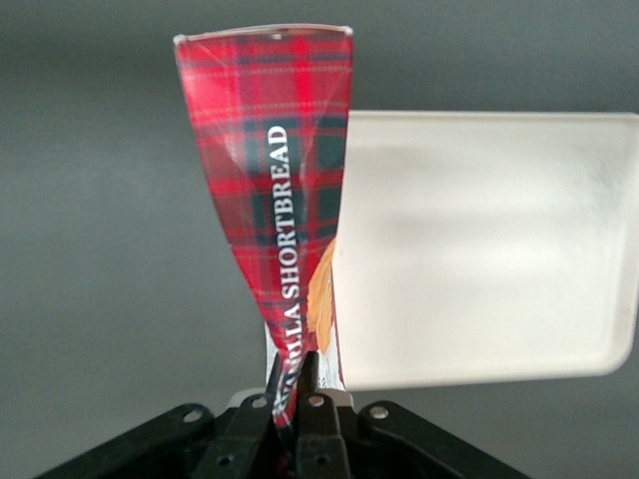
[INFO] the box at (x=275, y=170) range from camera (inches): 3.9
